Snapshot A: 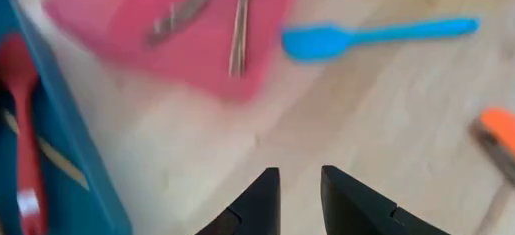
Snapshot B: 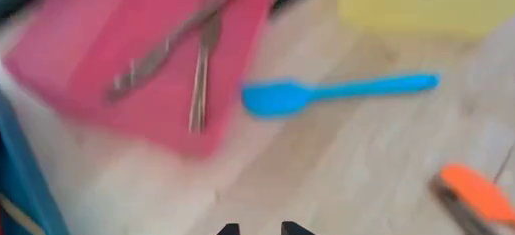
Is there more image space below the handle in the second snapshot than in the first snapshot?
No.
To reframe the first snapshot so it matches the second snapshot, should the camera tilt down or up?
Up.
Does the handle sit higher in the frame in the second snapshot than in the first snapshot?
No.
